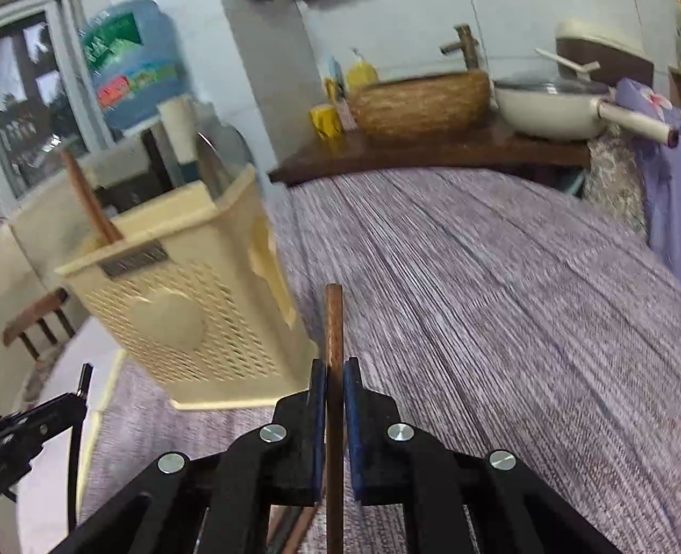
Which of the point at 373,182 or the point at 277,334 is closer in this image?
the point at 277,334

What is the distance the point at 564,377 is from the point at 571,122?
0.56 m

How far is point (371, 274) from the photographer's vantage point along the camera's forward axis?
13.25 inches

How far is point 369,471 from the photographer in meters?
0.07

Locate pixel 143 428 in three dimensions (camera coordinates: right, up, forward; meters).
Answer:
(-0.174, -0.134, 0.233)

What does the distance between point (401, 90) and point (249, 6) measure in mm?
564

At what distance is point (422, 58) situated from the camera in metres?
0.88

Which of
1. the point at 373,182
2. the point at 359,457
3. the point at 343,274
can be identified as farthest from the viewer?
the point at 373,182

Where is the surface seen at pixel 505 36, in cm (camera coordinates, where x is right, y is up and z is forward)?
(51.4, 74.5, 72.5)

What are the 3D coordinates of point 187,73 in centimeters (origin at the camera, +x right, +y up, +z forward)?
(-46.1, 62.5, 79.0)

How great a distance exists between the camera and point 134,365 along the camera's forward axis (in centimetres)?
30.9

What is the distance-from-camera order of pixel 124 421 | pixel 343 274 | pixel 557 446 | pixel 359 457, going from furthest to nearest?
pixel 343 274, pixel 124 421, pixel 557 446, pixel 359 457

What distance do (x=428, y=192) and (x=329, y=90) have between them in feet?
2.55

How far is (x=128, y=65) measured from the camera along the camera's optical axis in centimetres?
60.1

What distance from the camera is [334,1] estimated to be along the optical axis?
846mm

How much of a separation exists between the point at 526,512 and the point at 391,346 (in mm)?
208

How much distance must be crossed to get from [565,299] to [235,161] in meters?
0.27

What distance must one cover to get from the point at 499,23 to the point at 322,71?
64.5 centimetres

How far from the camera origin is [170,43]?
694 mm

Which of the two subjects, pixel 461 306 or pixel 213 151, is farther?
pixel 461 306

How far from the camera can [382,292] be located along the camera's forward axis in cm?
30.7

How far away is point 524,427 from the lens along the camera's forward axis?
0.543 ft
